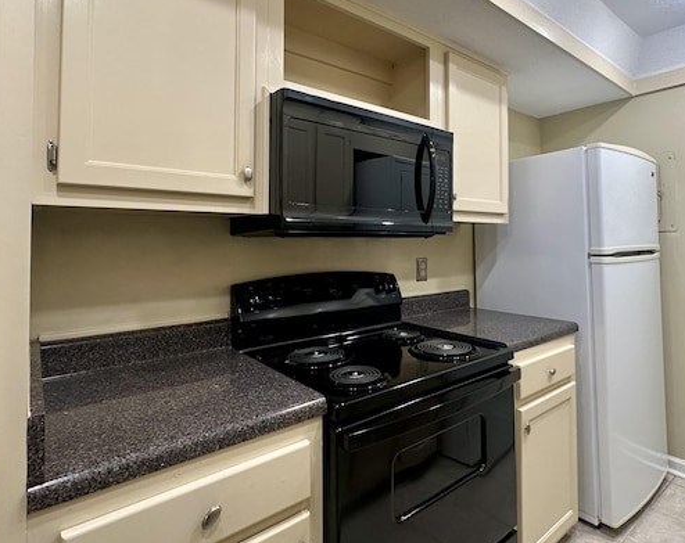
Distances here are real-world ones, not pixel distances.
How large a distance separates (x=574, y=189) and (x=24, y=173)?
190 cm

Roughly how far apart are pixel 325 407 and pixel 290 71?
4.08ft

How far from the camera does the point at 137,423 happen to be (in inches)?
33.6

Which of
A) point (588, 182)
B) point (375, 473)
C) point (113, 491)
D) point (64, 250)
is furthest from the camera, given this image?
point (588, 182)

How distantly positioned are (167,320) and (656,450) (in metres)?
2.35

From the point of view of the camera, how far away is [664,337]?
220cm

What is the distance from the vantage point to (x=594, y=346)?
68.3 inches

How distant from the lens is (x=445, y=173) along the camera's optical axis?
160 centimetres

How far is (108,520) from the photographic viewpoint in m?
0.70

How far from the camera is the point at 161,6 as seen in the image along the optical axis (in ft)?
3.51

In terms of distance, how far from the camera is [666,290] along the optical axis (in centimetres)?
219

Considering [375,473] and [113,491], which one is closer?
[113,491]

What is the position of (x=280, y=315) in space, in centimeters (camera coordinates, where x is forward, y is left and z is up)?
(149, 22, -16)

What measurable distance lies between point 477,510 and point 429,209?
1009mm

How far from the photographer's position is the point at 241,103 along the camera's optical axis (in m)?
1.18

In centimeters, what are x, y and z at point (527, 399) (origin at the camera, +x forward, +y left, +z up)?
(150, -69, -47)

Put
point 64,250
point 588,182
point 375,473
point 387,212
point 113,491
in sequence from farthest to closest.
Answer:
point 588,182 → point 387,212 → point 64,250 → point 375,473 → point 113,491

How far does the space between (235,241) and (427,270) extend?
1017 millimetres

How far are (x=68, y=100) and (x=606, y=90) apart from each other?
8.10 ft

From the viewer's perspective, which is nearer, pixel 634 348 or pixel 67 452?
pixel 67 452

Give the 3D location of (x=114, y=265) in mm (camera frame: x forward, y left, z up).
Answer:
(1271, 673, 17)

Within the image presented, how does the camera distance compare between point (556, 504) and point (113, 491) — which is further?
point (556, 504)

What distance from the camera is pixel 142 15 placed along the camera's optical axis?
3.43 feet
